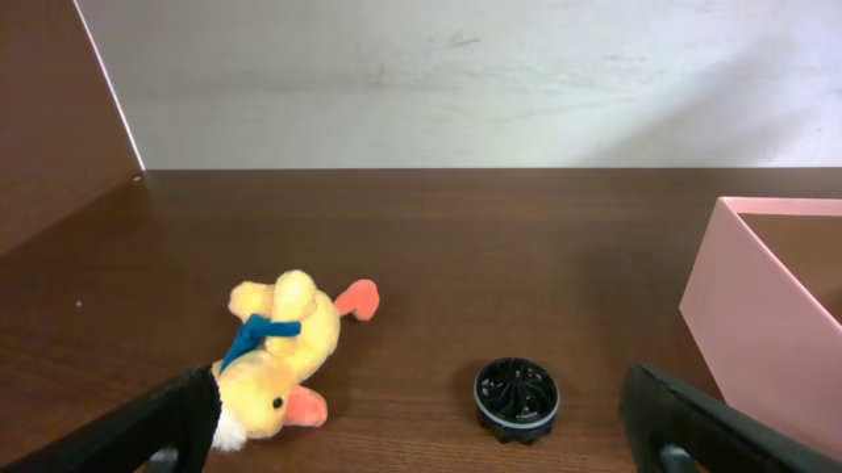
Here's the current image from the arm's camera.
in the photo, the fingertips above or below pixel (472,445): above
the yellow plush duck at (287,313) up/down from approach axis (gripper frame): down by 9.4 cm
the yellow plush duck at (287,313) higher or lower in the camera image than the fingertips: higher
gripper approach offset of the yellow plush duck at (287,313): 15.6 cm
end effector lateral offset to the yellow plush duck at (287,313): left by 8.8 cm
